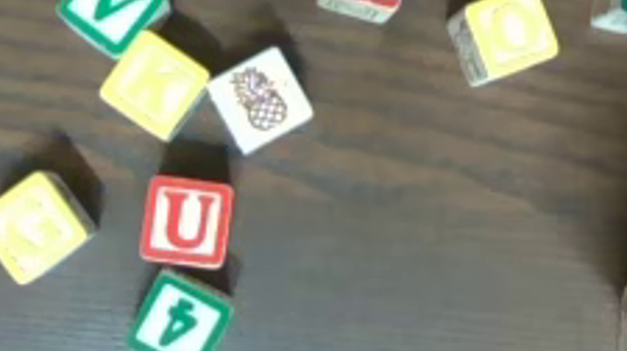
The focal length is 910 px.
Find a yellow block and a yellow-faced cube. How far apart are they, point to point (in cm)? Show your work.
Yellow block: pixel (157, 82), depth ≈ 33.2 cm
Yellow-faced cube: pixel (32, 224), depth ≈ 32.5 cm
Offset across the image ≈ 6.7 cm
Depth offset = 33.2 - 32.5 = 0.7 cm
Total distance = sqrt(offset across the image^2 + depth offset^2) = sqrt(6.7^2 + 0.7^2) = 6.7 cm
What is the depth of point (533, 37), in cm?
34.6
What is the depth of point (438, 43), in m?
0.374
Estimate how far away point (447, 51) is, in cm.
37.3
